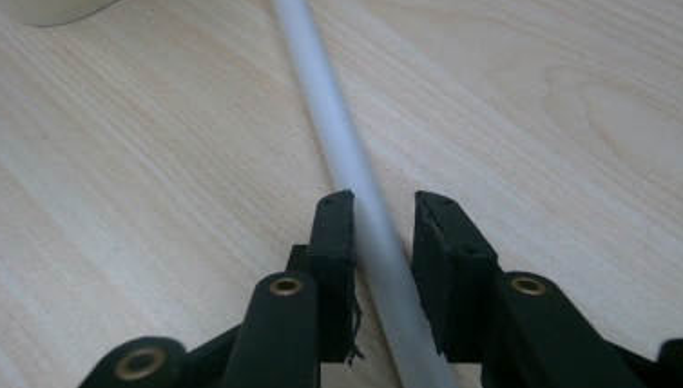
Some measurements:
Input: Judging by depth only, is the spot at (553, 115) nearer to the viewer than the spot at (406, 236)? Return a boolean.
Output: false
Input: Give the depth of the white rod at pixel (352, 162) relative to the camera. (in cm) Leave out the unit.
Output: 11.2
